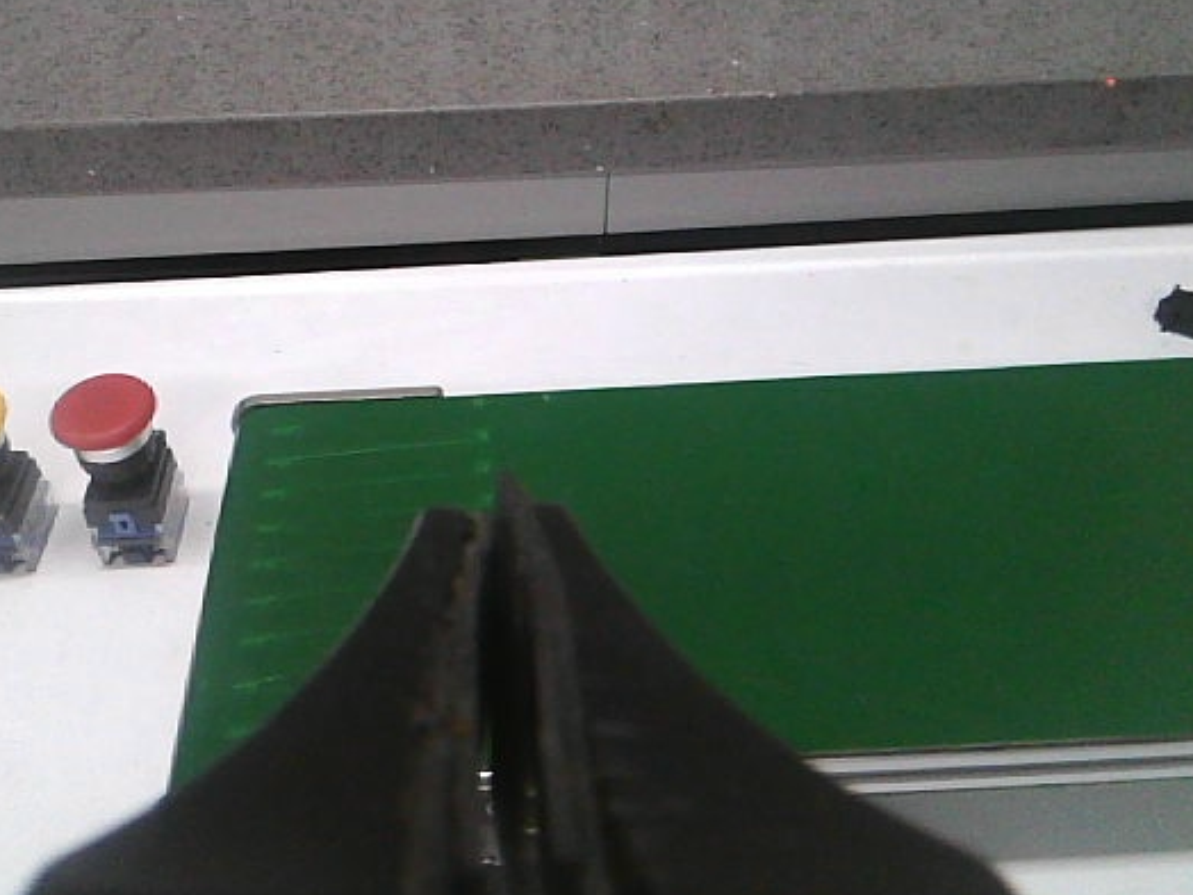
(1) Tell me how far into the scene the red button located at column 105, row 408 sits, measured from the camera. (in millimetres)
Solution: Somewhere near 418 millimetres.
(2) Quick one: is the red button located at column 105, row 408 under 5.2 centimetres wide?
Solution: yep
